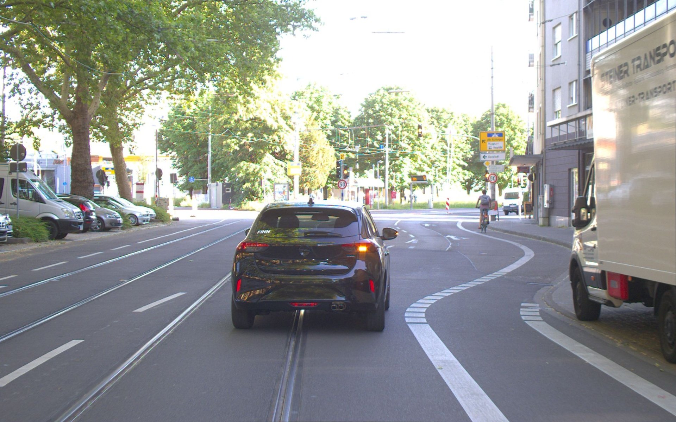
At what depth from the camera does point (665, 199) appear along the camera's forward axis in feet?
36.3

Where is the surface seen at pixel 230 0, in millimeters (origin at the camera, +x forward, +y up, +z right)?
(60067, 10233, -5220)

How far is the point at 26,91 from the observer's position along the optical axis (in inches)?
2627

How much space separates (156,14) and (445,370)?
33.8m

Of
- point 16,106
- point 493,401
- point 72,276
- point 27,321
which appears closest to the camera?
point 493,401

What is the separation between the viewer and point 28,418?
321 inches

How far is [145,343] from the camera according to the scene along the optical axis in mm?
12288

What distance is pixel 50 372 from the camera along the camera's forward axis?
10.2m

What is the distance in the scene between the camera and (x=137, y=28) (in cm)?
4325

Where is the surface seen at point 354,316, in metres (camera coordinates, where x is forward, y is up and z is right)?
(13.26, -1.20, 0.20)

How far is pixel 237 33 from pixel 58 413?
5623cm

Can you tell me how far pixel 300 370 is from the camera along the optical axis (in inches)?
412

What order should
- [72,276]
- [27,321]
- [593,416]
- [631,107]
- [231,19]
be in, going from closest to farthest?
[593,416], [631,107], [27,321], [72,276], [231,19]

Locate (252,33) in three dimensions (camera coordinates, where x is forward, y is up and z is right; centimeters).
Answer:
(6302, 901, -434)

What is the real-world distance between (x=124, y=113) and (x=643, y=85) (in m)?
56.3

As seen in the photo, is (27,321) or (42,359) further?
(27,321)

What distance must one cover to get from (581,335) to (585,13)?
37.8 metres

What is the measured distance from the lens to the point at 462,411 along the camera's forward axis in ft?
28.2

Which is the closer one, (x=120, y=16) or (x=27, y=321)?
(x=27, y=321)

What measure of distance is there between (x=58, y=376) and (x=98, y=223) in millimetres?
40772

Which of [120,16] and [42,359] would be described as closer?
[42,359]

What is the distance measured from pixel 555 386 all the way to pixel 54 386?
4.00m

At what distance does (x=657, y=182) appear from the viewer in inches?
447
